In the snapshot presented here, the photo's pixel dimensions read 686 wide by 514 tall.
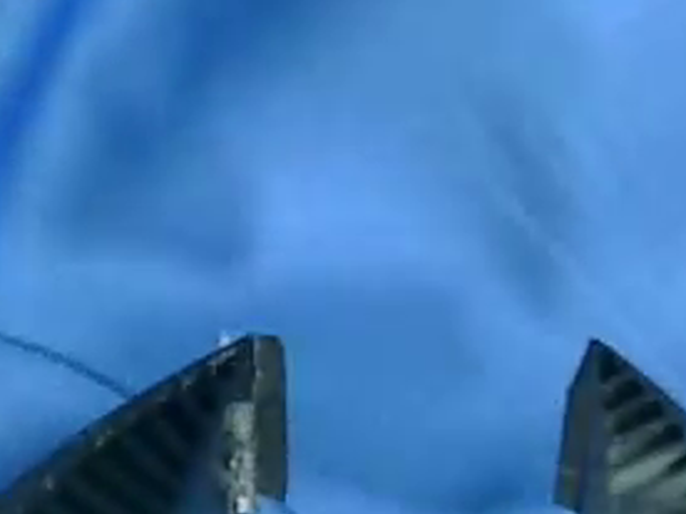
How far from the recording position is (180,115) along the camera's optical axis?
0.441ft

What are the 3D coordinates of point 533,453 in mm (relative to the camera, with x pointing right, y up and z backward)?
(25, -25, -146)

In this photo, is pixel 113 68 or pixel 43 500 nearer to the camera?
pixel 43 500

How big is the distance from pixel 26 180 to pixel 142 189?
0.54 inches

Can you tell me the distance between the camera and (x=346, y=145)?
136 millimetres

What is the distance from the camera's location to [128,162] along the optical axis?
0.135 meters

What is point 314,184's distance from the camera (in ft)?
0.449

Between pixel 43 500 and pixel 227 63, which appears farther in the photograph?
pixel 227 63

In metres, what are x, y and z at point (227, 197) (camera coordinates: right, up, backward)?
(-0.014, 0.007, -0.136)

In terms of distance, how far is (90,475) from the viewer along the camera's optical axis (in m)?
0.106

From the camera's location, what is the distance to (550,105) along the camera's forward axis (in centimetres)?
13.7

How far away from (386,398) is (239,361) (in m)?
0.024

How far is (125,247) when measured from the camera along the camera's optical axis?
136 mm

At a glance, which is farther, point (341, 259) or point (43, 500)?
point (341, 259)

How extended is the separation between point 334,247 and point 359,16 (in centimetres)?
2.8

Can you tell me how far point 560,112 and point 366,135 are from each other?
0.024 m

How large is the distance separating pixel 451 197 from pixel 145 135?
0.126 feet

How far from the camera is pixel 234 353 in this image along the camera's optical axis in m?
0.128

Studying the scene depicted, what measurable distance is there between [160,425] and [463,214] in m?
0.048

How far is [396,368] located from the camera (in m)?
0.142

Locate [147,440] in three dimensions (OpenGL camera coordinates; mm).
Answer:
(-19, -18, -112)
